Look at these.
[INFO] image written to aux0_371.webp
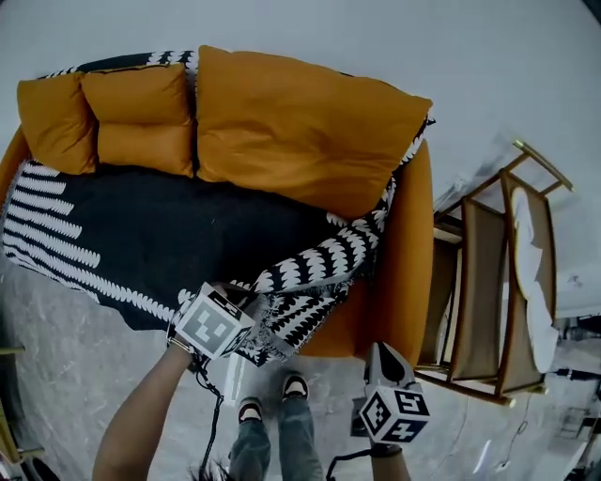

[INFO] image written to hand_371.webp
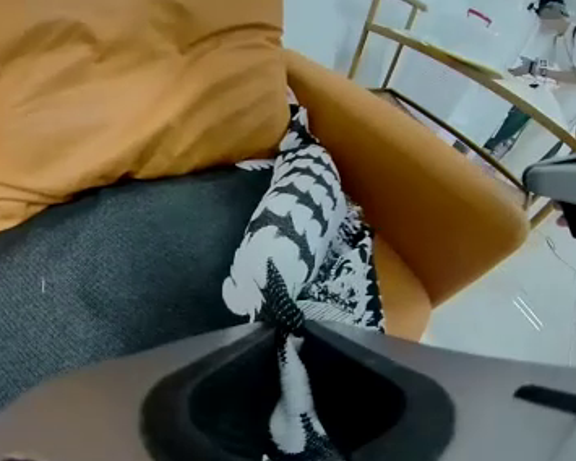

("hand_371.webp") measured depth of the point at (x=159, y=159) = 30.2 cm
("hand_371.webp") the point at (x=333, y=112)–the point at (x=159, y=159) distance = 29.9 cm
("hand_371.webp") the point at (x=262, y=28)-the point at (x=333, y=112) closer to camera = the point at (x=262, y=28)
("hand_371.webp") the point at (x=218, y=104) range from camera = 30.7 cm
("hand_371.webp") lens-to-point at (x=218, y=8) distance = 24.6 cm
